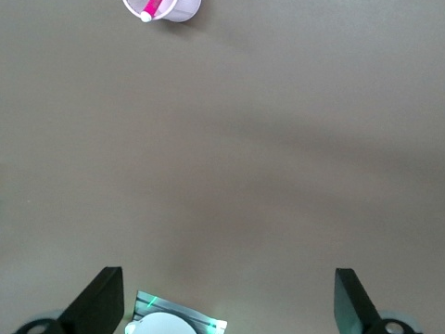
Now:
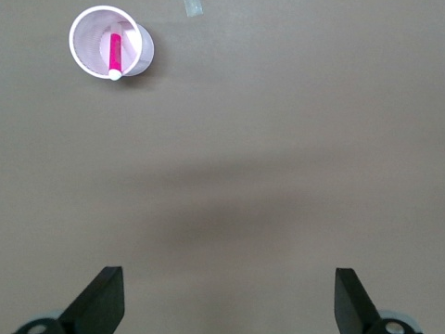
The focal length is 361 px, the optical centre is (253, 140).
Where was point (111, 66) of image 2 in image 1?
[146, 8]
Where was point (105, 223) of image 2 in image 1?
[117, 141]
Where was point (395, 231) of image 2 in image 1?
[369, 255]
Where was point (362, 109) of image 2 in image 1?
[379, 126]
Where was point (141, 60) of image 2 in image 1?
[178, 11]
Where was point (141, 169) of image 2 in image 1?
[158, 107]
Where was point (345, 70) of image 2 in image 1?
[375, 81]
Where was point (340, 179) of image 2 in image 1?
[333, 185]
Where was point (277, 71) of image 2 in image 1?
[307, 61]
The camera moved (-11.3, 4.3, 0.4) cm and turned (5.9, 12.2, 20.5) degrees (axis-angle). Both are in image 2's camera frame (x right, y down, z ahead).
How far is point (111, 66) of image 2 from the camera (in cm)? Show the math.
Same point in image 1: (146, 8)
Lens distortion: small
Corrected for the turn = (146, 8) rotated by (-5.9, -12.2, -20.5) degrees = (24, 100)
Shift in x = 24 − 111 = -87 px
Pixels from centre = 24 − 253 = -229 px
Depth = (focal length × move right − pixels from centre × move ahead) / shift = (361 × (-11.3) − (-229) × 0.4) / (-87) = (-4079.3 − (-91.6)) / (-87) = -3987.7 / (-87) = 45.8 cm
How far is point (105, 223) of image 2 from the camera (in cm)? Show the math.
Same point in image 1: (117, 141)
Lens distortion: small
Corrected for the turn = (117, 141) rotated by (-5.9, -12.2, -20.5) degrees = (37, 248)
Shift in x = 37 − 105 = -68 px
Pixels from centre = 37 − 253 = -216 px
Depth = (focal length × move right − pixels from centre × move ahead) / shift = (361 × (-11.3) − (-216) × 0.4) / (-68) = (-4079.3 − (-86.4)) / (-68) = -3992.9 / (-68) = 58.7 cm
